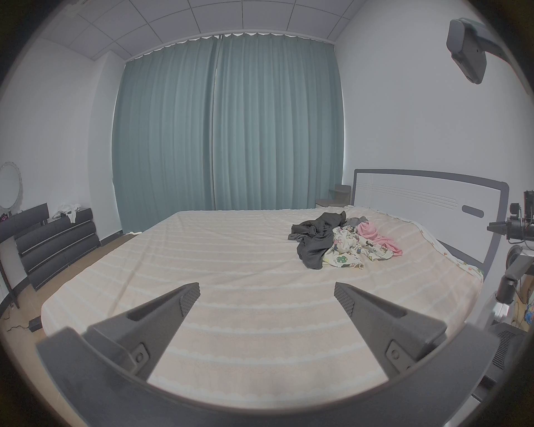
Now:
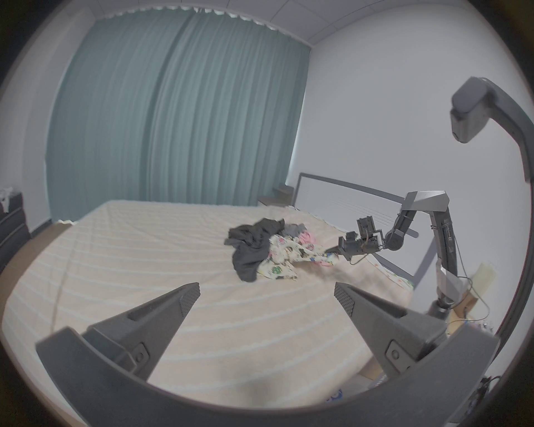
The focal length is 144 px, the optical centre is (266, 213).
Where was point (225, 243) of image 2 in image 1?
[289, 238]
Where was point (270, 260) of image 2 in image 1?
[335, 250]
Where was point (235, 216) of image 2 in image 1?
[296, 216]
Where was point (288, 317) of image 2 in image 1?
hidden
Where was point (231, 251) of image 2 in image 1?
[296, 244]
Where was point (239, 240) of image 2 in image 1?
[303, 234]
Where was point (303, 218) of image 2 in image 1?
[364, 212]
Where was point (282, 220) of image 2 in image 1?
[343, 212]
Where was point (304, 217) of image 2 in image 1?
[366, 212]
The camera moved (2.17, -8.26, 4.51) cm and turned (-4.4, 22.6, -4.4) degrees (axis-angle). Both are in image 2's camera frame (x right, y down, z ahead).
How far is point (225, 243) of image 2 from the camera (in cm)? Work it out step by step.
In image 1: (289, 238)
Lens distortion: small
With the camera's turn undone = (289, 238) rotated by (4.4, -22.6, 4.4) degrees = (230, 226)
Parallax in y = 226 − 243 = -17 px
Pixels from centre = 226 − 213 = 13 px
Depth = (focal length × move down − pixels from centre × move ahead) / parallax = (144 × (-8.26) − 13 × 4.51) / (-17) = (-1189.44 − 58.63) / (-17) = -1248.07 / (-17) = 73.4 cm
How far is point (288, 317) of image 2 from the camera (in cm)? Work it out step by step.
In image 1: hidden, so can't triangulate
Depth by eye ≈ 38.5 cm
